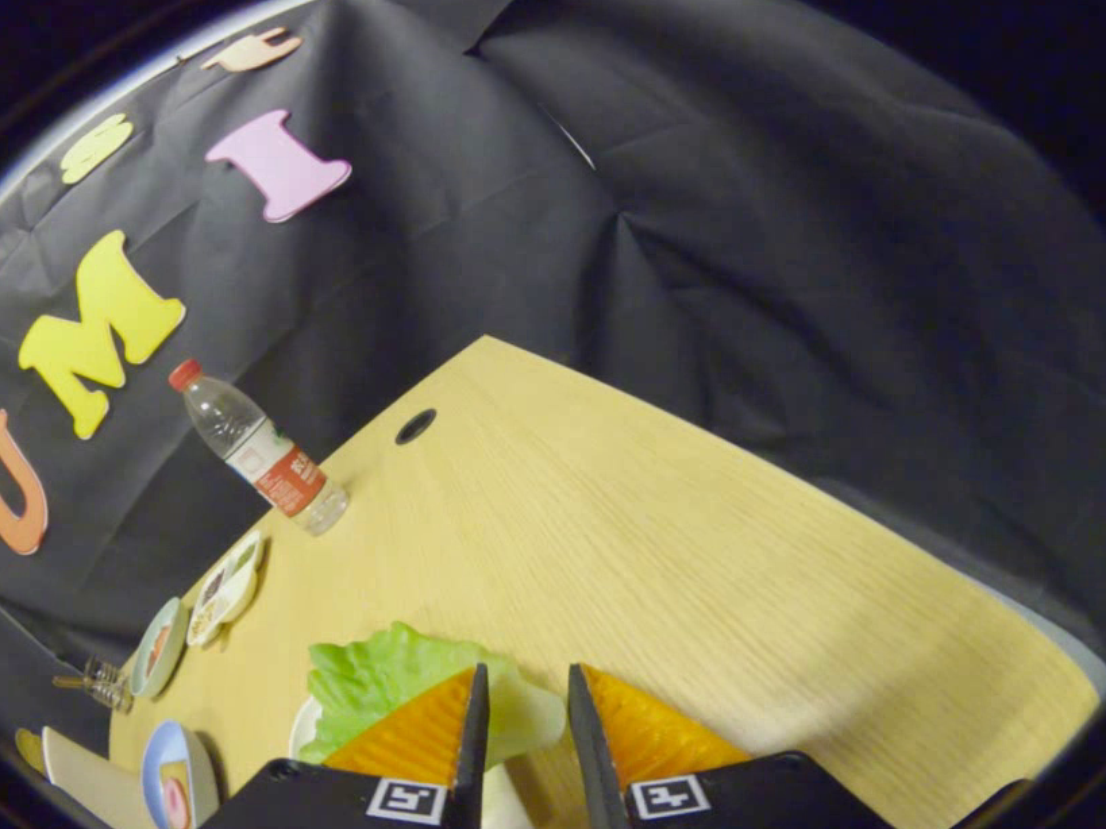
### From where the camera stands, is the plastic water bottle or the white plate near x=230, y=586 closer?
the plastic water bottle

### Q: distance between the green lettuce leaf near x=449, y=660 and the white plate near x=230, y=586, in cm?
41.2 cm

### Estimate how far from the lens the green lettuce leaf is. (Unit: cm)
16.2 cm

